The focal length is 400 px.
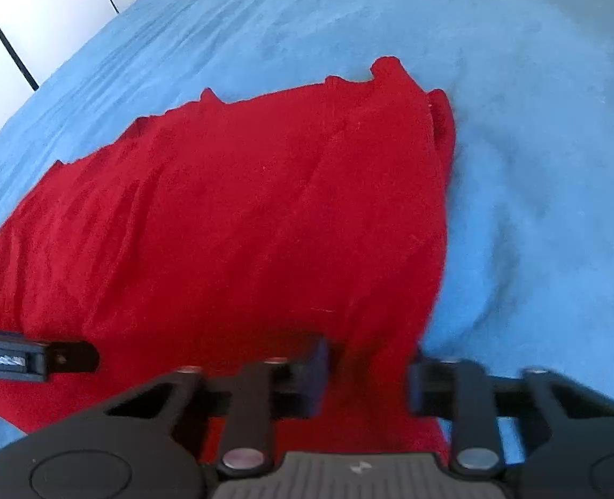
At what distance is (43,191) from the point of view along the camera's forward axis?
1.116 ft

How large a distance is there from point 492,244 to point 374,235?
49mm

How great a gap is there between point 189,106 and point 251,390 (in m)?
0.292

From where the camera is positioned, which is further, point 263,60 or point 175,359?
point 263,60

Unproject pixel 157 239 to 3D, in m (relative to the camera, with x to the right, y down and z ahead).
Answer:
(-0.077, -0.005, 0.196)

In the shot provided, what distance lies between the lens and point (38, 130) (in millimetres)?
546

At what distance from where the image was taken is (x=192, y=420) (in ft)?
0.248

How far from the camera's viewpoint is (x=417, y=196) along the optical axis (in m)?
0.157

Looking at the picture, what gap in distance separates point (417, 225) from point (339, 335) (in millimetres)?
53

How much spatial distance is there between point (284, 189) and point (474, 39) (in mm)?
199

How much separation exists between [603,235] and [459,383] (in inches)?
4.20

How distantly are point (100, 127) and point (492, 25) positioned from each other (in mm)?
416

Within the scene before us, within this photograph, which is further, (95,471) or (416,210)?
(416,210)

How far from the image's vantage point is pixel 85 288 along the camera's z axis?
7.92 inches

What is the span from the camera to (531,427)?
6.6 cm

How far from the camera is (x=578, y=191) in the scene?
0.476 feet

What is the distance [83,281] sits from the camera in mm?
206

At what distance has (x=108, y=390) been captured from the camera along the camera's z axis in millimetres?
167

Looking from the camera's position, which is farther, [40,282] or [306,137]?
[40,282]

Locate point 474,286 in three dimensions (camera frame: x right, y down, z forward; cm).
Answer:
(6.3, 1.4, 14.1)

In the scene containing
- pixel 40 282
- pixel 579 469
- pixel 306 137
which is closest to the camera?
pixel 579 469

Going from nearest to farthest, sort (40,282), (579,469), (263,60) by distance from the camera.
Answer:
(579,469) < (40,282) < (263,60)

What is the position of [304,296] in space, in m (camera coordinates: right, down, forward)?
(-0.001, 0.018, 0.151)
